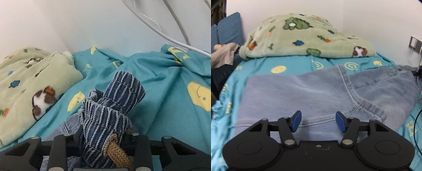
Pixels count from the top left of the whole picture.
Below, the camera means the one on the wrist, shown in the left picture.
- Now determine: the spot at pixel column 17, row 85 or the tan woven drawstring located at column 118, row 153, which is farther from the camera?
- I think the spot at pixel column 17, row 85.
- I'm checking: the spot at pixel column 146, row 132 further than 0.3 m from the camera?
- no
